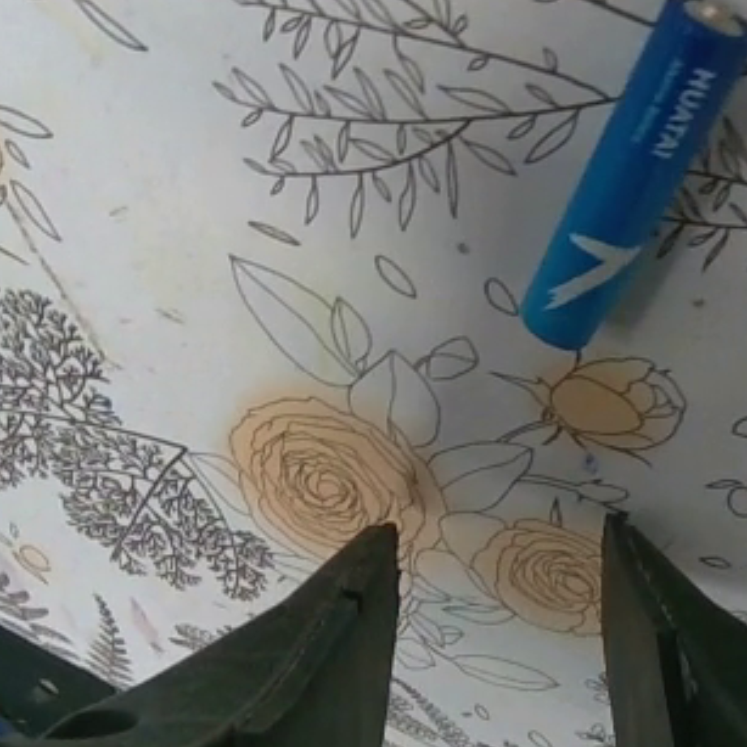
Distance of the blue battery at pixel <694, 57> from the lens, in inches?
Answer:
4 inches
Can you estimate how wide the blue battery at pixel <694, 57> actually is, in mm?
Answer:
10 millimetres
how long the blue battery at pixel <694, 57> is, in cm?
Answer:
4 centimetres
